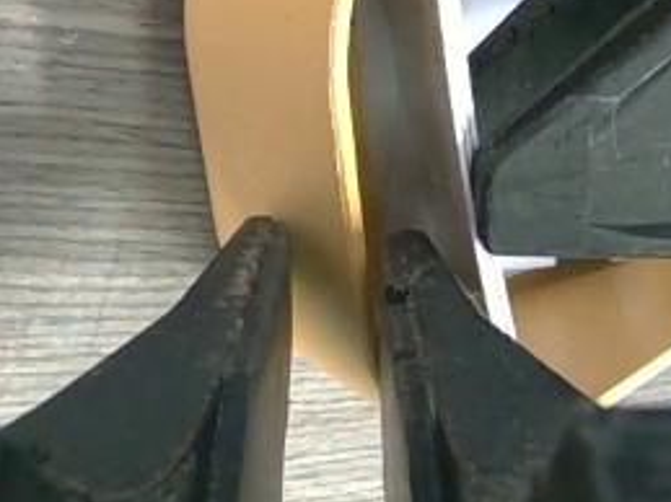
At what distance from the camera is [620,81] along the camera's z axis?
0.385 ft

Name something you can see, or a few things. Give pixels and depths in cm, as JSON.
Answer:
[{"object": "orange wall", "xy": [273, 3], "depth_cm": 13.3}]

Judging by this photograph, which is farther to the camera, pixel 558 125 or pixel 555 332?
pixel 555 332

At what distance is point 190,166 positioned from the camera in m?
0.169

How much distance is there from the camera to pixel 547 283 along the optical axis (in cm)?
19.8

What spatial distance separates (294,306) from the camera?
0.154 meters

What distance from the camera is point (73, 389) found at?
91mm

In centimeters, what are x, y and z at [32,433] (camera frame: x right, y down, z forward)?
(-2.1, 1.3, 8.1)

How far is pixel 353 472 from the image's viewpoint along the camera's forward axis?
0.694 feet

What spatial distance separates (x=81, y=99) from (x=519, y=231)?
0.216 feet

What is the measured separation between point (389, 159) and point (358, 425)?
8.0 cm

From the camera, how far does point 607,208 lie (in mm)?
125

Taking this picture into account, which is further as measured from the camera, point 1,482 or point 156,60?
point 156,60

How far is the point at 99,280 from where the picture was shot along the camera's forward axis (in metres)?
0.166

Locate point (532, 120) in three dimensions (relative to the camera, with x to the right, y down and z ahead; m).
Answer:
(0.022, -0.014, 0.121)

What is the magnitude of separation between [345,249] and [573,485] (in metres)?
0.099
